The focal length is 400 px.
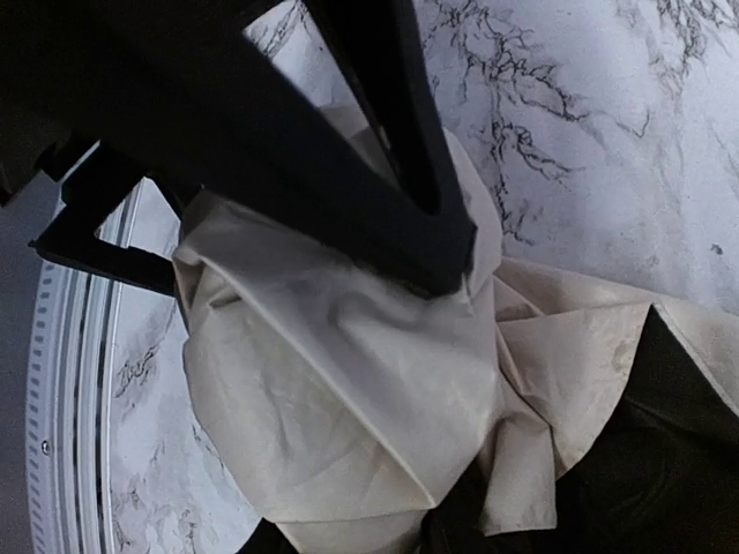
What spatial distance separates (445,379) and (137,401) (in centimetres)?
17.2

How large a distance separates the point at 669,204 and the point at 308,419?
0.137 m

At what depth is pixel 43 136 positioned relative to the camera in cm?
5.1

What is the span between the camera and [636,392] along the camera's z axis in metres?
0.096

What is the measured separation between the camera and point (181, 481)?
6.00 inches

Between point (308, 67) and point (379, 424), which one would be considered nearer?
point (379, 424)

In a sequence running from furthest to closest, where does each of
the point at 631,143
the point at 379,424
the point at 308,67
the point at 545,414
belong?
the point at 308,67 > the point at 631,143 > the point at 545,414 > the point at 379,424

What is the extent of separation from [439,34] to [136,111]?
0.176 meters

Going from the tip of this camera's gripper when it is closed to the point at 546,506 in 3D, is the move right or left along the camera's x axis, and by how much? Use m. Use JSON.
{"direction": "right", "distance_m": 0.047}

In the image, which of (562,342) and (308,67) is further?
(308,67)

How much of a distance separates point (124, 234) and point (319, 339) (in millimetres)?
201

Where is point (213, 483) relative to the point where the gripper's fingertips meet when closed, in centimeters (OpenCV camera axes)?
(-6.4, 3.8, 5.3)

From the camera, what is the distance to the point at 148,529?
153 millimetres

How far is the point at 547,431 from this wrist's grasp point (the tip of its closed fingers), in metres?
0.052

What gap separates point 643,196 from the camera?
0.115 metres

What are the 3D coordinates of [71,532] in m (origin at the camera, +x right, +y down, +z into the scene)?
(-0.193, 0.172, 0.177)

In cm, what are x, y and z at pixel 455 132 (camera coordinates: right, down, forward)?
(3.8, -5.6, 14.7)

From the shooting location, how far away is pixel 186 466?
0.153 metres

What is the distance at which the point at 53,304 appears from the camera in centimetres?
22.6

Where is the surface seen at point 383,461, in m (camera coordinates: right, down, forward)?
(0.004, 0.032, 0.063)

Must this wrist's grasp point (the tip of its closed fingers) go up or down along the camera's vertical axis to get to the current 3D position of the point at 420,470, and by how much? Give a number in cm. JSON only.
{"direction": "up", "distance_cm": 1.8}

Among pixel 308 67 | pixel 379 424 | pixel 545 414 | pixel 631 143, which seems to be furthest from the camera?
pixel 308 67

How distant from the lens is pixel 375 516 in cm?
6.2

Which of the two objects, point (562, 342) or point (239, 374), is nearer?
point (239, 374)

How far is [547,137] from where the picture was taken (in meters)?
0.133

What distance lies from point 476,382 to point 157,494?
0.565 ft

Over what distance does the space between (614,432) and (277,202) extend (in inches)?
4.54
